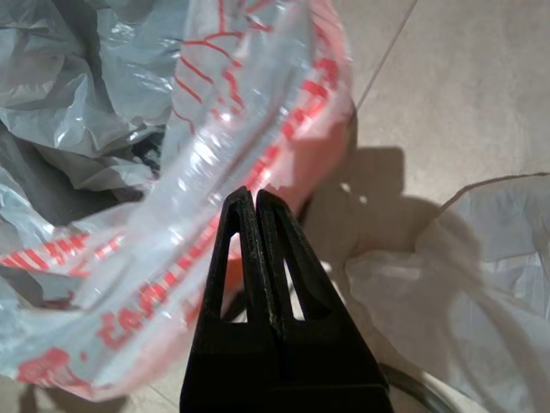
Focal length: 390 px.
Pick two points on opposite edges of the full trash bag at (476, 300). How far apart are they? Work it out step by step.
True size: about 18.2 cm
Edge pixels: (476, 184), (476, 401)
Size in pixels = 401 - 184 = 217 px
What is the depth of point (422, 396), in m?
0.396
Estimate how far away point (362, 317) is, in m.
0.419
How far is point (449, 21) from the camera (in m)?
0.387
